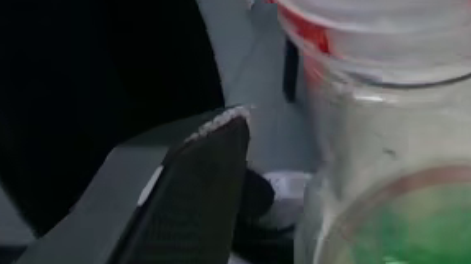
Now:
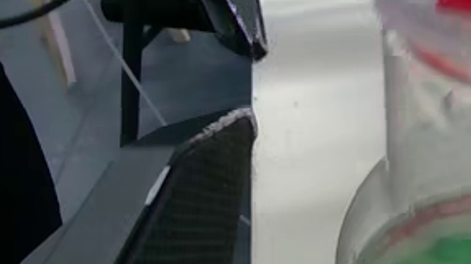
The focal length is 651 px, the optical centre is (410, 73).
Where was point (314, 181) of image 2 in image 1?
hidden
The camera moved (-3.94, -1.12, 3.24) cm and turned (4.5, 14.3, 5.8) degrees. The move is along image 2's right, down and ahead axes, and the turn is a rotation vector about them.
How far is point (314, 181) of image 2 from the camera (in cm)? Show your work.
In image 1: hidden, so can't triangulate
Estimated depth ≈ 29.2 cm
